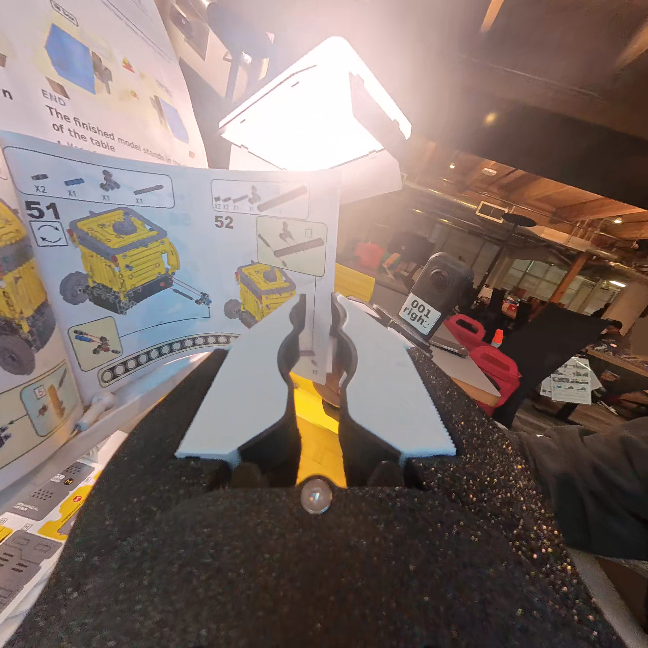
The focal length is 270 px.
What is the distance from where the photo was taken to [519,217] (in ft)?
11.022

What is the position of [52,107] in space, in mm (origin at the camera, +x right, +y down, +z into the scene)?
(-134, -107, 134)

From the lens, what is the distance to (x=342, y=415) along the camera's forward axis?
7.5cm

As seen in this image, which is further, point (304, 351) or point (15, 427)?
point (304, 351)

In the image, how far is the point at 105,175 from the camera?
0.151 meters

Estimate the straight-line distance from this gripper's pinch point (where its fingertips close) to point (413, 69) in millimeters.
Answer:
4166

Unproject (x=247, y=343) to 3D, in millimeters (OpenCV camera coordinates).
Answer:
(-27, 7, 98)

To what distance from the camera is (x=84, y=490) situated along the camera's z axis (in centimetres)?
24.1

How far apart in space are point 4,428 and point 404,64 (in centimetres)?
427.4

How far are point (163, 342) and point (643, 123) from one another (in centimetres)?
467.5

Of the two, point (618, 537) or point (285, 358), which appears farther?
point (618, 537)

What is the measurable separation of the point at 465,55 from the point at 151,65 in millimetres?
4045

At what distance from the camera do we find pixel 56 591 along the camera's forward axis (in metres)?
0.044

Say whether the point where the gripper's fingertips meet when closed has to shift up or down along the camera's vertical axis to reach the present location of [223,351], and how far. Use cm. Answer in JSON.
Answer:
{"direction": "down", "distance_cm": 2.4}

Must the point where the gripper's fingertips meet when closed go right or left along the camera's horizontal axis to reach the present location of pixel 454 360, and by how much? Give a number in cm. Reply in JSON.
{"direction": "right", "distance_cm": 39.8}

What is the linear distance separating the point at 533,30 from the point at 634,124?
1423 mm

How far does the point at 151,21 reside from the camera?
216 millimetres

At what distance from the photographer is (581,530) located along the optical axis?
342 millimetres

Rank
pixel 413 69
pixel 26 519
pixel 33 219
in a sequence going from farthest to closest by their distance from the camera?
pixel 413 69 > pixel 26 519 > pixel 33 219

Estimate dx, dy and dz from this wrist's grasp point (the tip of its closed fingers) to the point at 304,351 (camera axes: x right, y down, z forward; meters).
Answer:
(-0.012, 0.031, 0.014)

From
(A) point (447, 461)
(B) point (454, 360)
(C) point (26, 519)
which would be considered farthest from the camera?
(B) point (454, 360)

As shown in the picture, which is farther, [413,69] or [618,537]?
[413,69]

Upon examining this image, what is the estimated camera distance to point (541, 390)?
9.288ft

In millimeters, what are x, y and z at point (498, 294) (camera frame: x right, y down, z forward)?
(2789, -471, 4332)

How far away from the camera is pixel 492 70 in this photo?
2.859 metres

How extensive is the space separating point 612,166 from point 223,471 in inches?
190.83

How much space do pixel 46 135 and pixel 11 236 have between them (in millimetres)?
64
